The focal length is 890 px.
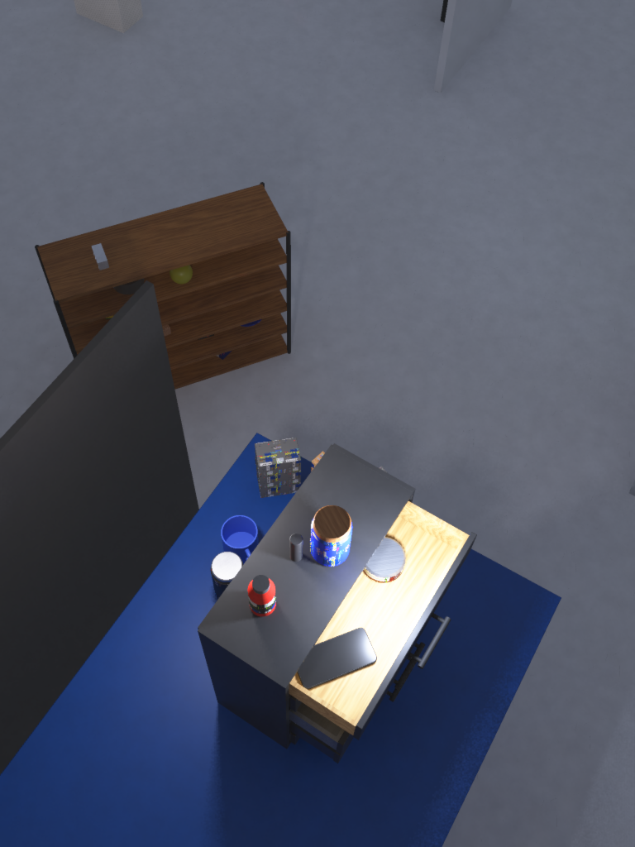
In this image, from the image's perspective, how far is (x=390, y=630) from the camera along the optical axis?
5.496ft

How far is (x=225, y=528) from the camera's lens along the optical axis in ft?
7.025

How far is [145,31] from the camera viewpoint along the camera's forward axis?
4.549 meters

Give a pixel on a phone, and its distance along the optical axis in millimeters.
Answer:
(336, 657), 1637 millimeters

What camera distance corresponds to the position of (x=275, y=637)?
5.140ft

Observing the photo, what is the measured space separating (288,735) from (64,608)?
2.996 feet

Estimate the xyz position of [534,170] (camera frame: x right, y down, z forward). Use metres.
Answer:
(0.995, -1.158, 4.089)

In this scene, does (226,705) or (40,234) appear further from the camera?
(40,234)

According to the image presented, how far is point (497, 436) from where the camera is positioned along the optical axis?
3.345 meters

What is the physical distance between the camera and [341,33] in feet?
15.017

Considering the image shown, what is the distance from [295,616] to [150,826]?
25.37 inches

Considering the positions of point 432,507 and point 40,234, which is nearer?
point 432,507

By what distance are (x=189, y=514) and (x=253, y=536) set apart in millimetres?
887

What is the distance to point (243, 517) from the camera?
7.004 feet

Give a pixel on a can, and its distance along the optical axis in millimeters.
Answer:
(386,562), 1709 millimeters

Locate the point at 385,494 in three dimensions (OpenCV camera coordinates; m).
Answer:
(0.131, 0.136, 1.718)

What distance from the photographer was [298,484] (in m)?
2.234

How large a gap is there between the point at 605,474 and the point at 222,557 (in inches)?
70.61

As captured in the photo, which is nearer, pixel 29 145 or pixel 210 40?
pixel 29 145
